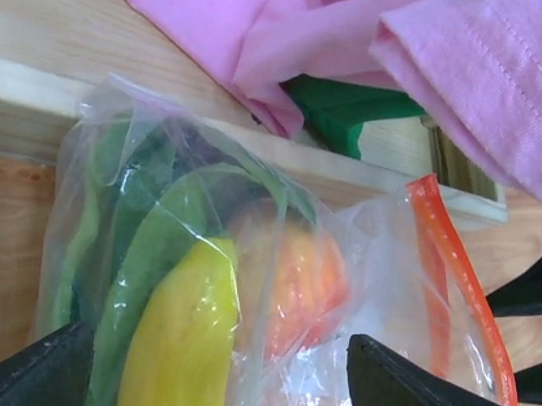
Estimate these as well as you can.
(1) Which way, up or down in the image, would the pink garment at pixel (525, 77) have to slide to end up at the yellow banana at pixel (167, 402)?
Solution: down
(2) Someone wants to drag the pink garment at pixel (525, 77) to the yellow banana at pixel (167, 402). Do they drag it right or left in the picture?
Solution: left
